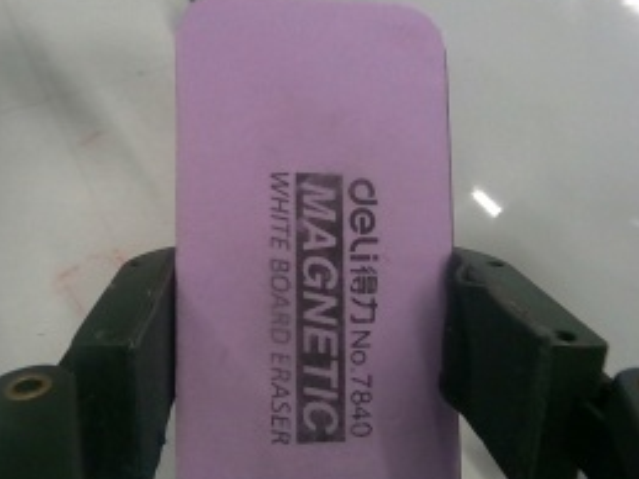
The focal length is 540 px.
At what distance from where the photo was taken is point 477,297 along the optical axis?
84 mm

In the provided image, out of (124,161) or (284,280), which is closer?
(284,280)

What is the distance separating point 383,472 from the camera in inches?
3.43

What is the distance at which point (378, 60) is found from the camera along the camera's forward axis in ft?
0.306

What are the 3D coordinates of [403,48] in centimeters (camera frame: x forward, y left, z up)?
(9.5, -1.4, 3.3)

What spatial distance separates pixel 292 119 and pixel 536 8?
33.1 cm

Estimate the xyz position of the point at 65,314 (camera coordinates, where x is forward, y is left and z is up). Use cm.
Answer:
(18.2, 9.1, -2.7)

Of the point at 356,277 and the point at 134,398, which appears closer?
the point at 134,398

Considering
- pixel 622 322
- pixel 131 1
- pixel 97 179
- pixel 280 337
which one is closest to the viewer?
pixel 280 337

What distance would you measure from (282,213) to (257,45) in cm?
2.9

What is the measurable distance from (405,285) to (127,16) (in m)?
0.300

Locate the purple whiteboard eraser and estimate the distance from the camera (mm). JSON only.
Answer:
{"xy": [314, 260], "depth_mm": 88}

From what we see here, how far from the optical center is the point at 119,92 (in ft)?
0.886

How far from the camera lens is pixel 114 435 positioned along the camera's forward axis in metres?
0.066

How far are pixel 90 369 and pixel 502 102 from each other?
10.68 inches

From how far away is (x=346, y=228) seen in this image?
0.293 feet

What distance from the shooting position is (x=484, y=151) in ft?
0.861

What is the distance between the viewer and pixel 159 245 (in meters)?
0.207
